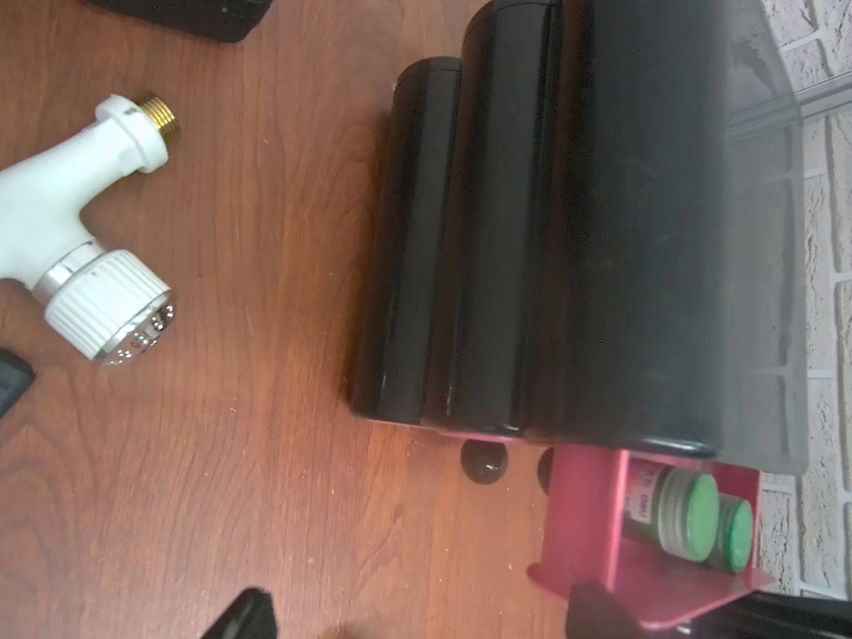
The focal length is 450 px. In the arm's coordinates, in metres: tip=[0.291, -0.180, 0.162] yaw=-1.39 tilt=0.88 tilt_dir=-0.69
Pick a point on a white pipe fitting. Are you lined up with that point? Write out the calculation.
White pipe fitting: pixel (14, 232)
Spot straight below the gripper: (199, 472)
Gap right in the picture: about -0.066 m
Gap up in the picture: about 0.088 m
Picture right, in the arm's axes = (cos(yaw), sin(yaw)) = (cos(-1.39), sin(-1.39)) = (0.180, -0.984)
Picture up, in the arm's axes = (-sin(yaw), cos(yaw)) = (0.984, 0.180)
Move = gap right * picture right + gap up * picture up = -0.066 * (0.180, -0.984) + 0.088 * (0.984, 0.180) = (0.075, 0.081) m
New position = tip + move = (0.291, -0.180) + (0.075, 0.081) = (0.366, -0.099) m
Distance to move = sqrt(0.075^2 + 0.081^2) = 0.110 m
Lined up (within 0.02 m)? 0.110 >= 0.02, so no
